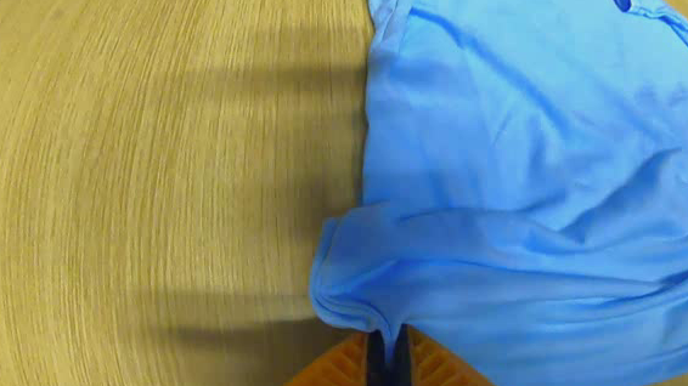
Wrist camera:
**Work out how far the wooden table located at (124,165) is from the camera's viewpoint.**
19.5 centimetres.

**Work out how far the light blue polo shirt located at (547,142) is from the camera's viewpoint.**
19.6 centimetres.

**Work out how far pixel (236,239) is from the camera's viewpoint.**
18.3 centimetres.

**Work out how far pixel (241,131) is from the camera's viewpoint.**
20.4 centimetres.

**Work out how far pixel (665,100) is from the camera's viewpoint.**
21.3 centimetres.

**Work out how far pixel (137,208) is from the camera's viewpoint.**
18.7 centimetres.

